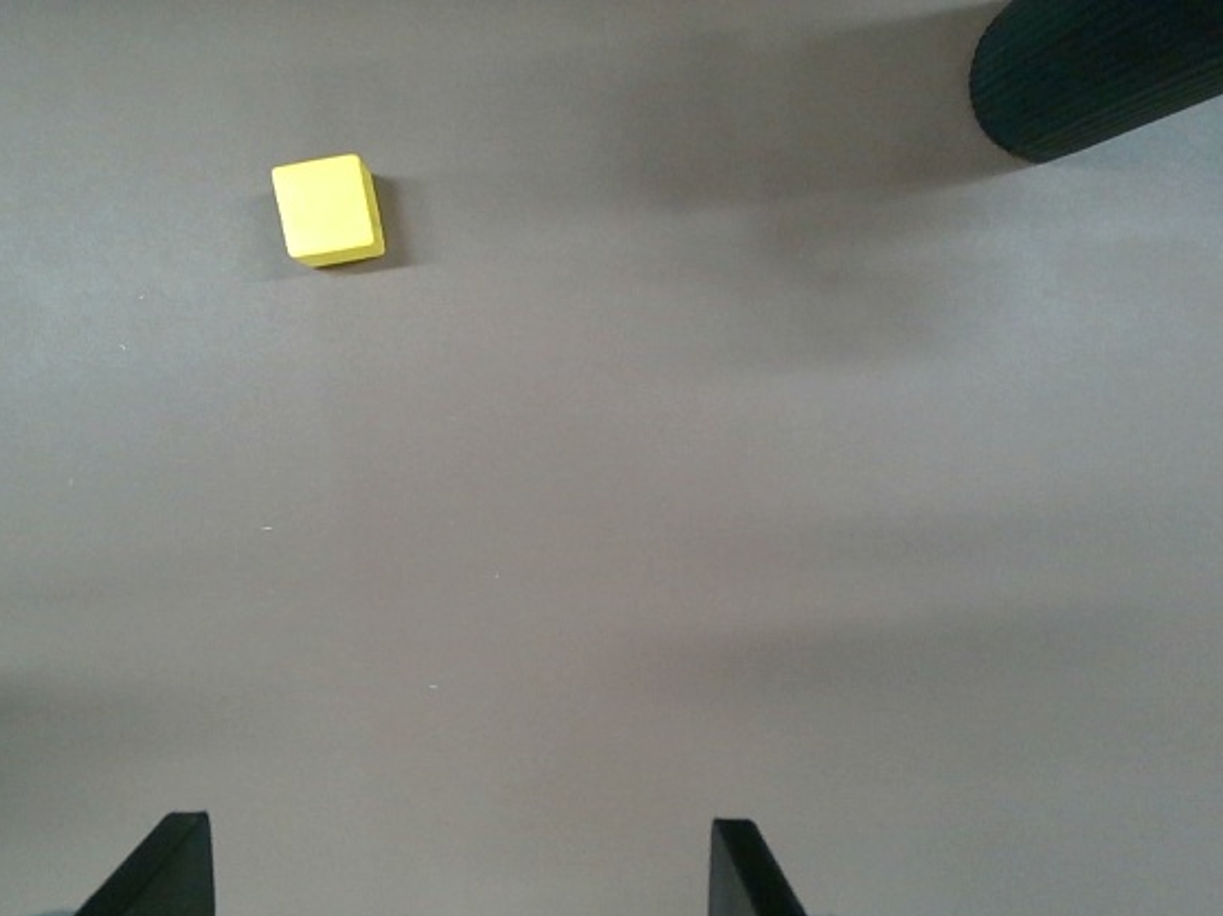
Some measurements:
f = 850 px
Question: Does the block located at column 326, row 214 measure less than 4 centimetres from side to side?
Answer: no

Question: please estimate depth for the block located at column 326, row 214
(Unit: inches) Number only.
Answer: 18.6

